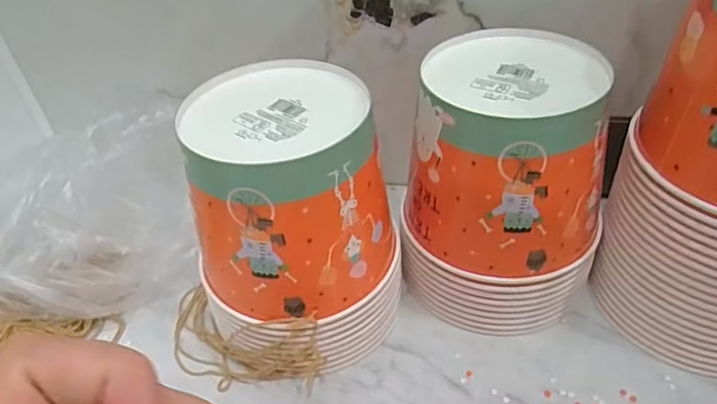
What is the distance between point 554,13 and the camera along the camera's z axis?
47.3cm

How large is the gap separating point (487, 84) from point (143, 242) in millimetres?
321

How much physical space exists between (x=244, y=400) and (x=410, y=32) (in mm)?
340

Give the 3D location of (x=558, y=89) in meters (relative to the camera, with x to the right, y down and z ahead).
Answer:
(0.137, -0.077, 0.379)

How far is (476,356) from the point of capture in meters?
0.443

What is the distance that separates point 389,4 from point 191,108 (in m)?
0.204

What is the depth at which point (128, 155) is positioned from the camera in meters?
0.482

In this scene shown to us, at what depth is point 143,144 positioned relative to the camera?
0.487 meters

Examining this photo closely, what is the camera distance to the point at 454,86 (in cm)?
39.3

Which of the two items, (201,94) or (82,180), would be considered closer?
(201,94)

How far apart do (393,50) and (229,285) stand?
0.259 m

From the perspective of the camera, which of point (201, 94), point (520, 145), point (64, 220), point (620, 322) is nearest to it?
point (520, 145)

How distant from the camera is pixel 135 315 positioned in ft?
1.638

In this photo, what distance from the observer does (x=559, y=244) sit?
404 millimetres

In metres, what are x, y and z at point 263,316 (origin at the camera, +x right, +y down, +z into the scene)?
(-0.068, 0.082, 0.395)

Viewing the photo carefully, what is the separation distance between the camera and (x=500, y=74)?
40.2 centimetres

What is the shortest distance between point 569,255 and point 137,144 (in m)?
0.371

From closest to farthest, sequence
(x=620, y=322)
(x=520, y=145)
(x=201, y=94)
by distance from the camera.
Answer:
(x=520, y=145) → (x=201, y=94) → (x=620, y=322)

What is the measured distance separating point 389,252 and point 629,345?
0.209 m

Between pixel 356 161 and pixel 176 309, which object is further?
pixel 176 309

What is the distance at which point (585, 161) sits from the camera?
0.372 meters

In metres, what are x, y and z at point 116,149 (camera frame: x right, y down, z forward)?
(-0.209, -0.046, 0.477)
